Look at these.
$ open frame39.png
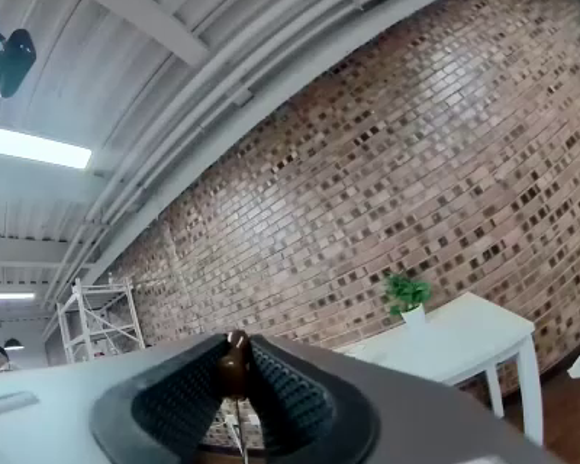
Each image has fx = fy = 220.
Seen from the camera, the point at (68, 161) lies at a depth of thirty-eight inches.
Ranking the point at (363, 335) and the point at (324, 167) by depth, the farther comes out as the point at (324, 167).
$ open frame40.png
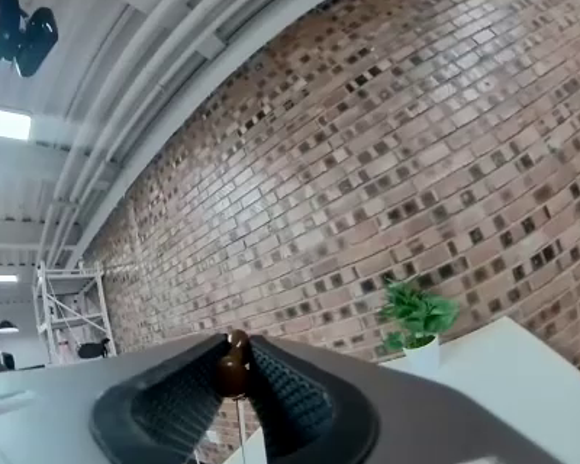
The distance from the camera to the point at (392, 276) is thirty inches.
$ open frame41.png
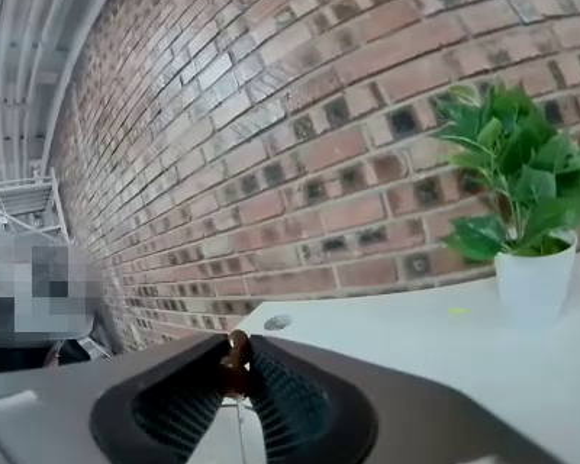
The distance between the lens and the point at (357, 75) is thirteen inches.
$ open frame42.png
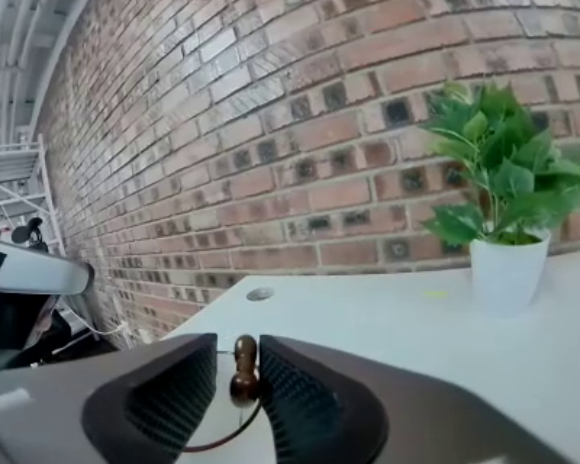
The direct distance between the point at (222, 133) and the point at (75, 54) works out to fifty-one inches.
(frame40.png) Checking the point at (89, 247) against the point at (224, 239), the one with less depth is the point at (224, 239).
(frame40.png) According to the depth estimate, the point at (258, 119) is forty inches from the camera.
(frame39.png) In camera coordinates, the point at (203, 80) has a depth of forty-seven inches.
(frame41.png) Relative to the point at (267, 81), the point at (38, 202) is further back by thirty-seven inches.
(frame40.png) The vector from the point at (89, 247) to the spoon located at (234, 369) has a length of one hundred twenty-one inches.
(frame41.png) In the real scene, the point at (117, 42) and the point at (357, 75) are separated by forty-one inches, point to point.
